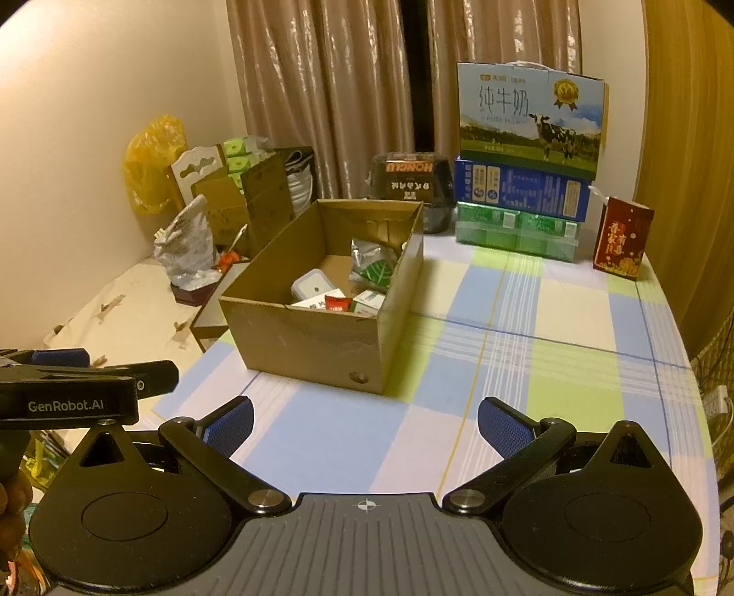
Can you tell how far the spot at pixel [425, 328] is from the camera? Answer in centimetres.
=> 52.4
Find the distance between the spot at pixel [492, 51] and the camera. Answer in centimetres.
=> 111.7
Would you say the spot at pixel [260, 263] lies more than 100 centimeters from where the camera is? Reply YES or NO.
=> NO
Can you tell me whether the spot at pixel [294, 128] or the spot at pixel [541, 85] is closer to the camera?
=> spot at pixel [541, 85]
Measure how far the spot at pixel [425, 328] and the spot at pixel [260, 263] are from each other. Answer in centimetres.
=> 27.0
